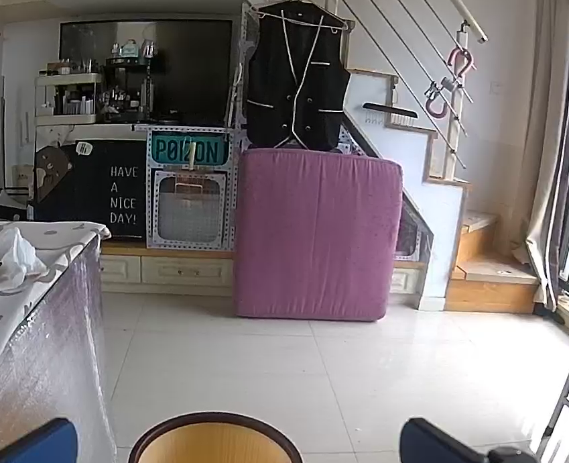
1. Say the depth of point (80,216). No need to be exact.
2.4 m
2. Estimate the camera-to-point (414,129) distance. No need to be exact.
2.3 m
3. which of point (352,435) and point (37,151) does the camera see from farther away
Point (37,151)
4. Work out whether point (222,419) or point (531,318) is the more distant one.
Point (531,318)
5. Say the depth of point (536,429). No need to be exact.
1.6 m
